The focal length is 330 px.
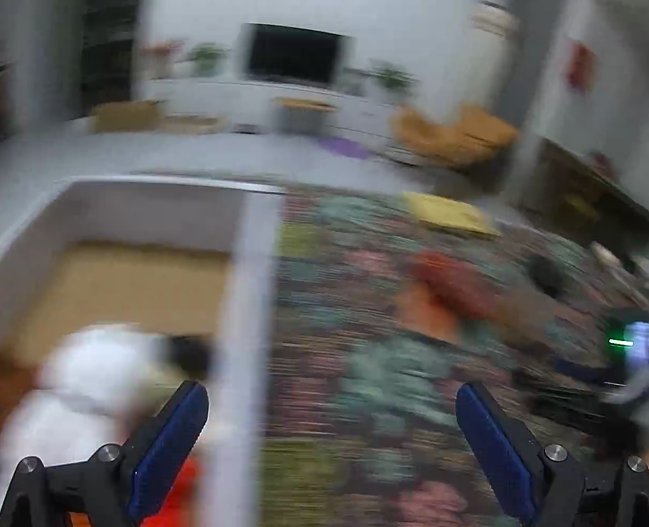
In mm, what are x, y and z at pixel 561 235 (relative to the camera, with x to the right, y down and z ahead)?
(1876, -272, 2107)

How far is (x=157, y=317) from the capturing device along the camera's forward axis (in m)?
0.329

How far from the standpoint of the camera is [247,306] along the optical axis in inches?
9.66

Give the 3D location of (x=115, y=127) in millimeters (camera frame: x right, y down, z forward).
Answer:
(-1830, -1245, 2286)

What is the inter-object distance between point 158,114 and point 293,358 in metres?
2.942

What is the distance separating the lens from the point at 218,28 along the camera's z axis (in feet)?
7.378

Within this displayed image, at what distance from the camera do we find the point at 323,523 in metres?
0.208

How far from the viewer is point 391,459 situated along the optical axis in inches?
10.50

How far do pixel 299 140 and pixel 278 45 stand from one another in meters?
0.947

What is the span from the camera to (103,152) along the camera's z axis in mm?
1965

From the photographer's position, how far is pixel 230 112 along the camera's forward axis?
103.92 inches

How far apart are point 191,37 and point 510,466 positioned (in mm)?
3288

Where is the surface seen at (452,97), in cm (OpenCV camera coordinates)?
(122.1, -164.0, 273.0)

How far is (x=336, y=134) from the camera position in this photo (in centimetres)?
286.3

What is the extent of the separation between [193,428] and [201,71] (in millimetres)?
3199

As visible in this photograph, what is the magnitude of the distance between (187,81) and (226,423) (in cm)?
308.8

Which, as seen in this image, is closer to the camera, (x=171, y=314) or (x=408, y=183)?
(x=171, y=314)

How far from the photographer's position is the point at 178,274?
386mm

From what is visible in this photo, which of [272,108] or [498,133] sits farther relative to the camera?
[272,108]

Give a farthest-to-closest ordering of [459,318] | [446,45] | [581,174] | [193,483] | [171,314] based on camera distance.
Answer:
[446,45] → [581,174] → [459,318] → [171,314] → [193,483]

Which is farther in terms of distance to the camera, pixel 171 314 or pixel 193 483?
pixel 171 314

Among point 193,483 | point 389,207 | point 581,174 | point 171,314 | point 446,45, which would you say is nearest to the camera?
point 193,483

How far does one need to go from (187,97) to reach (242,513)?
3.138 m
